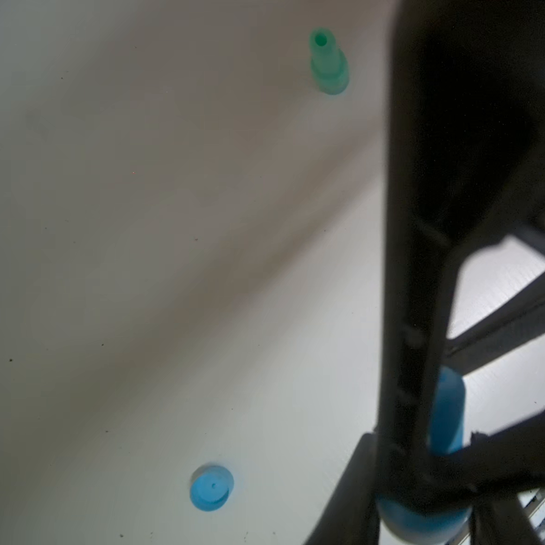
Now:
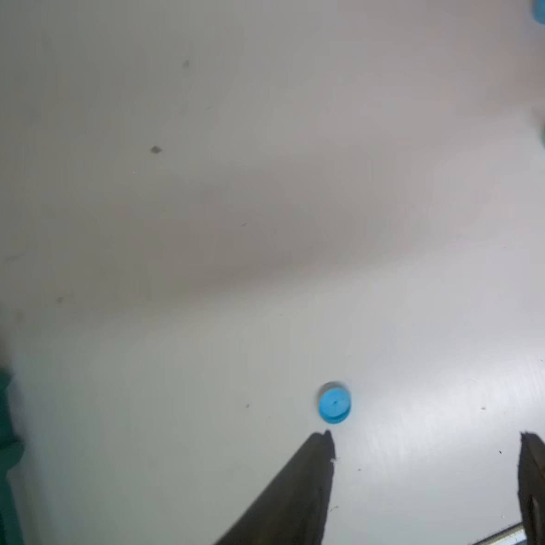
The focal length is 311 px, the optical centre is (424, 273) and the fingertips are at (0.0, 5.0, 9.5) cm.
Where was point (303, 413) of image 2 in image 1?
[185, 510]
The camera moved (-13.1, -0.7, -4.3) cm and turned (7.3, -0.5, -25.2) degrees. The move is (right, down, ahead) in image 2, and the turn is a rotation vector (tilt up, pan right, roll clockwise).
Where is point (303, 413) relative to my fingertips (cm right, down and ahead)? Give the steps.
Same point in image 1: (185, 510)
Lens distortion: small
Corrected for the turn = (185, 510) rotated by (-7.3, 0.5, 25.2) degrees = (76, 435)
Shift in x = 76 − 303 = -227 px
Pixels from centre = 76 − 424 = -348 px
Depth = (focal length × move right − pixels from centre × move ahead) ÷ shift = (311 × (-13.1) − (-348) × (-4.3)) ÷ (-227) = (-4074.1 − 1496.4) ÷ (-227) = -5570.5 ÷ (-227) = 24.5 cm
Right of the camera ≈ -9.5 cm
Down from the camera ≈ 10.4 cm
From the fingertips = (right, down, depth) − fingertips = (-9.5, 10.4, 24.5) − (0.0, 5.0, 9.5) = (-9.5, 5.4, 15.0) cm
Between the fingers? no
